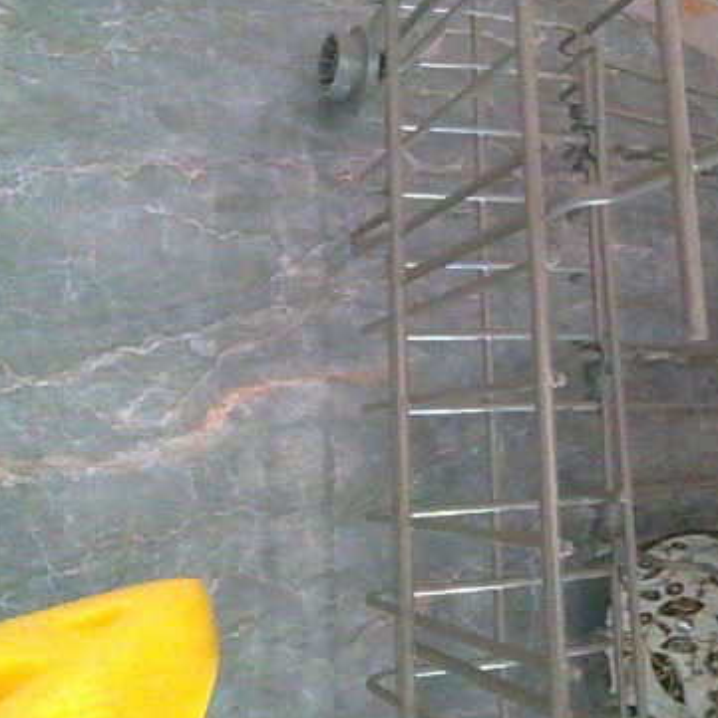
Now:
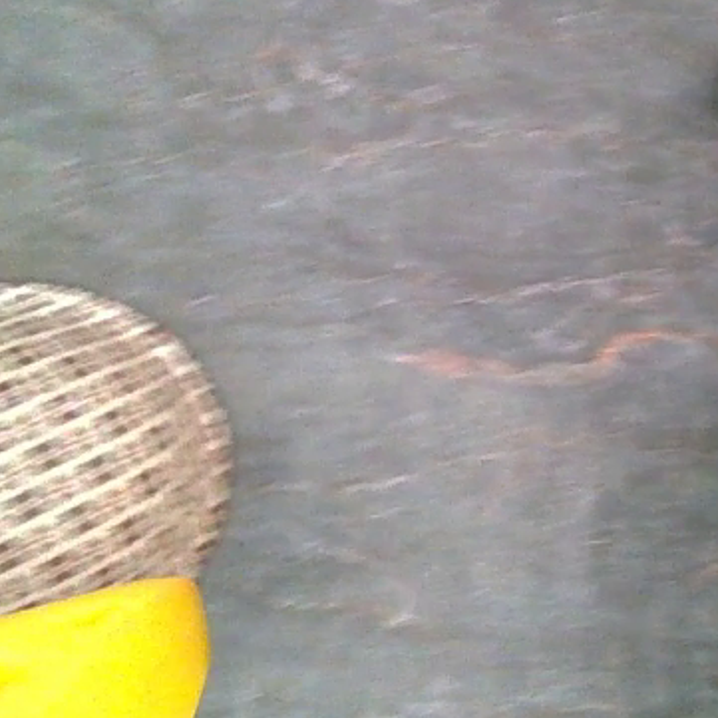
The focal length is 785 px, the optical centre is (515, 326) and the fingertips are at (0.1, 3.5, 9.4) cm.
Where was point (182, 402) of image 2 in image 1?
out of view
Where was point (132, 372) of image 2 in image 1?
out of view
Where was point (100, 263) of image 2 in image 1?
out of view
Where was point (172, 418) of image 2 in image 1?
out of view
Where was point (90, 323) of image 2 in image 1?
out of view
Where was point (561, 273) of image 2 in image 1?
[146, 332]
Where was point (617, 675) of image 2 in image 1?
out of view
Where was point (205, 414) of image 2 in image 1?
out of view
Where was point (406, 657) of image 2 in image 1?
out of view
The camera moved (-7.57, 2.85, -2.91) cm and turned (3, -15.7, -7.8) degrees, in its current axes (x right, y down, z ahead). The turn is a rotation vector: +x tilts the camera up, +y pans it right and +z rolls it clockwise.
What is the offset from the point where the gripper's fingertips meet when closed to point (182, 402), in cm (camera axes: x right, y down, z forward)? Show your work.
Match in image 1: out of view, so can't triangulate
Estimated depth ≈ 26.5 cm
Right of the camera = (x - centre x) × depth / focal length = (182 - 515) × 26.5 / 785 = -11.2 cm
Down from the camera = (y - centre y) × depth / focal length = (402 - 326) × 26.5 / 785 = 2.6 cm
Offset = (right, down, depth) - fingertips = (-11.2, 2.6, 26.5) - (0.1, 3.5, 9.4) = (-11.3, -0.9, 17.1) cm
Between the fingers? no
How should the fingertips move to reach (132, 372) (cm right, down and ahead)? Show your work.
Match in image 1: out of view, so can't triangulate
Estimated depth ≈ 27.1 cm
Right of the camera = (x - centre x) × depth / focal length = (132 - 515) × 27.1 / 785 = -13.2 cm
Down from the camera = (y - centre y) × depth / focal length = (372 - 326) × 27.1 / 785 = 1.6 cm
Offset = (right, down, depth) - fingertips = (-13.2, 1.6, 27.1) - (0.1, 3.5, 9.4) = (-13.3, -1.9, 17.7) cm
Between the fingers? no
